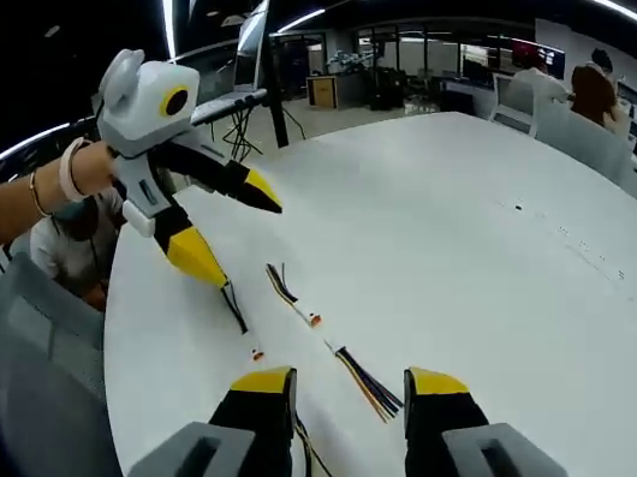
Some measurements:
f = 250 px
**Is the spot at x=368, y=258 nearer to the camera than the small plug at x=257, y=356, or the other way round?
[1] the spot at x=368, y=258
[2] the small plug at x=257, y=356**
[2]

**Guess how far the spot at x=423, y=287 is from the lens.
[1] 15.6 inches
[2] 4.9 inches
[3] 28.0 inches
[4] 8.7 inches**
[4]

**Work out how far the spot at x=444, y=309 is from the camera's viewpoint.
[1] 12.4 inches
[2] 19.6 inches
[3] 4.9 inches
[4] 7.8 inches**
[4]

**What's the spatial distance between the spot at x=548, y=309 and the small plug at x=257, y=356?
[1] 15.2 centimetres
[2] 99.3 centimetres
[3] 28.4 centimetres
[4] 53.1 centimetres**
[3]

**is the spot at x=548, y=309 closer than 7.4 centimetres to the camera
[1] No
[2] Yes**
[1]

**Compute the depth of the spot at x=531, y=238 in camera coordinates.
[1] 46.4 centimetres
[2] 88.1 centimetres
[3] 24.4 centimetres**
[3]

